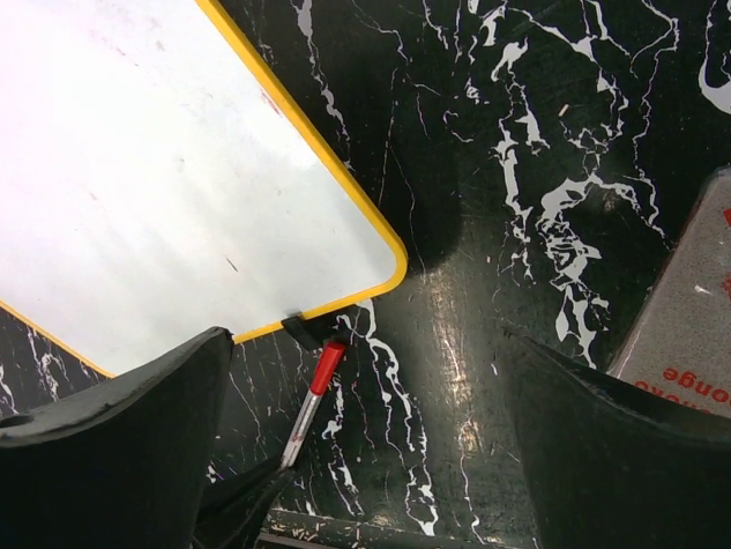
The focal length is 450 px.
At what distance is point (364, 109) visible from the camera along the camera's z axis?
279 mm

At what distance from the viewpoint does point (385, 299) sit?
0.967 feet

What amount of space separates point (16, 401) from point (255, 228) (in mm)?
594

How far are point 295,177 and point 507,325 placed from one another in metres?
0.14

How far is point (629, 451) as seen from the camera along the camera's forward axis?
7.2 cm

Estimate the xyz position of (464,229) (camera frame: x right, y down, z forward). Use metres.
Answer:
(0.057, -0.026, 0.260)

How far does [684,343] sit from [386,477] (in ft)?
0.69

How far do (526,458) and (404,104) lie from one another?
0.687 ft

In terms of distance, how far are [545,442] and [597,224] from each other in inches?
6.08

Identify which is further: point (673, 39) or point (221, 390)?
point (673, 39)

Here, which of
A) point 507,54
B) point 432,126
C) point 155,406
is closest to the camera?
point 155,406

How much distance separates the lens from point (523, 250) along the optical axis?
0.24 metres

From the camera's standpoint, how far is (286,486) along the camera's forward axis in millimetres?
374

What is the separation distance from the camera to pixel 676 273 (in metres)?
0.19

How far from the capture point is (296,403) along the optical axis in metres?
0.35

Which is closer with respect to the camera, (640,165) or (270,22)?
(640,165)

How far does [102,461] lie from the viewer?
0.246 feet

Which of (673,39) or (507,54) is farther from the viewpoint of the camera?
(507,54)

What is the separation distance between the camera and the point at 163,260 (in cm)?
28.9

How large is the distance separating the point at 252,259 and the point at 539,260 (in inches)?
6.39

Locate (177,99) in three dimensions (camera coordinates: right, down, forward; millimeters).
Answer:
(-85, -79, 206)

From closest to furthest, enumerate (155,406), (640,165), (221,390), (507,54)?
(155,406) → (221,390) → (640,165) → (507,54)

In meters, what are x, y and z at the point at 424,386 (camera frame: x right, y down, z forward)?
(0.038, 0.072, 0.291)
